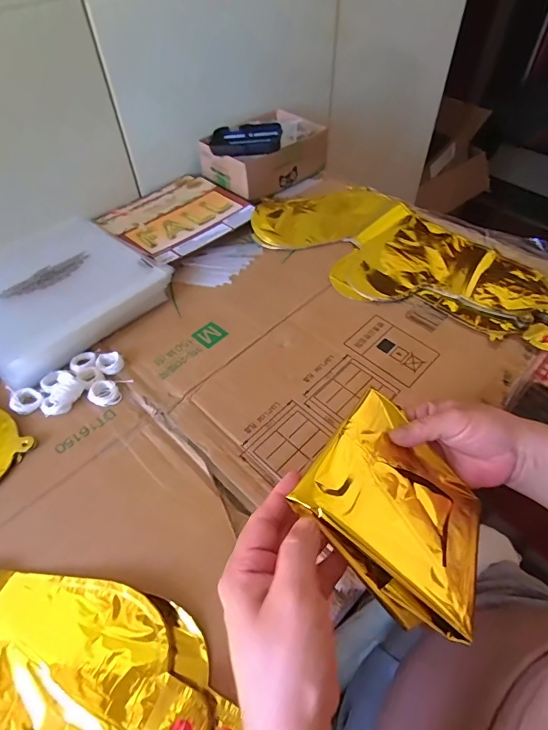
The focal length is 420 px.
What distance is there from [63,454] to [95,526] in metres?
0.086

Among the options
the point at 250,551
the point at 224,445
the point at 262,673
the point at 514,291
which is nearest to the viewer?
the point at 262,673

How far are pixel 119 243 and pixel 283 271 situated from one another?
233 millimetres

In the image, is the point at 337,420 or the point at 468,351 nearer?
the point at 337,420

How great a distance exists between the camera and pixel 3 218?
0.640 meters

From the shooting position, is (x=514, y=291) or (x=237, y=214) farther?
(x=237, y=214)

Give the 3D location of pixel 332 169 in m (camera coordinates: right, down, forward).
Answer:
(0.251, -0.838, 1.782)

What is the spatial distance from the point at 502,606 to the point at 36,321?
1.960ft

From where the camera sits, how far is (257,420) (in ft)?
1.392

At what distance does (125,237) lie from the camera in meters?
0.605

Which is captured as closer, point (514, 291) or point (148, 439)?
point (148, 439)

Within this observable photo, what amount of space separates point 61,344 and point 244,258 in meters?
0.264

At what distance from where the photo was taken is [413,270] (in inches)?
22.05

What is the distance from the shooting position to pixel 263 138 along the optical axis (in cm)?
65.5

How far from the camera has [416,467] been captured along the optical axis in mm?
335

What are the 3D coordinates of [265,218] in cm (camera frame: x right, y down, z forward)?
(-1.4, -23.1, 65.5)

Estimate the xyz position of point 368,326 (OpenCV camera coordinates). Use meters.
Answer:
(0.114, -0.047, 0.503)

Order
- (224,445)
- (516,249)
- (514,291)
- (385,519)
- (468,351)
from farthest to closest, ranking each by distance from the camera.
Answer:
(516,249)
(514,291)
(468,351)
(224,445)
(385,519)

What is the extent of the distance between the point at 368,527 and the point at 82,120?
625 mm

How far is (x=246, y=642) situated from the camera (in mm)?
214

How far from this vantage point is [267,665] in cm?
20.4

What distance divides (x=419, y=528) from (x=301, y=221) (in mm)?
513

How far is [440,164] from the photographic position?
5.672 ft
